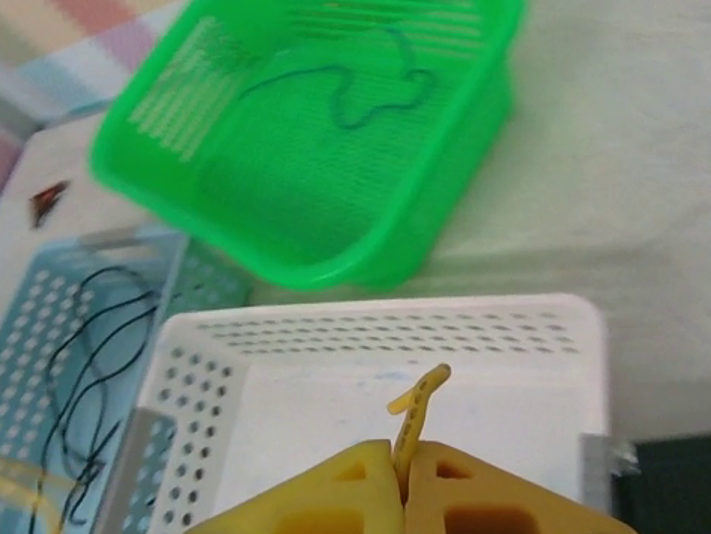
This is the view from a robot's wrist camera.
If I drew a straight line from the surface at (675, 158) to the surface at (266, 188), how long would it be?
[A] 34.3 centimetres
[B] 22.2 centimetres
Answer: A
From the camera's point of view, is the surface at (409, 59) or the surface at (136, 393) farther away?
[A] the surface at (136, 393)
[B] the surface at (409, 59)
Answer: B
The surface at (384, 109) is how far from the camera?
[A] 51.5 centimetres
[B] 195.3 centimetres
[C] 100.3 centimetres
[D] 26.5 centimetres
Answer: A
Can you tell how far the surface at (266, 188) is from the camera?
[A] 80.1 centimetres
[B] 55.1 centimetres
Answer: B
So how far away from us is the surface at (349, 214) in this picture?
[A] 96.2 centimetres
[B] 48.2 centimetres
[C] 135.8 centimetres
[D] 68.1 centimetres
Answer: B
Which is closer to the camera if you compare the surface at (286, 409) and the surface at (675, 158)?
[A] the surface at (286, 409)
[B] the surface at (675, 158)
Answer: B
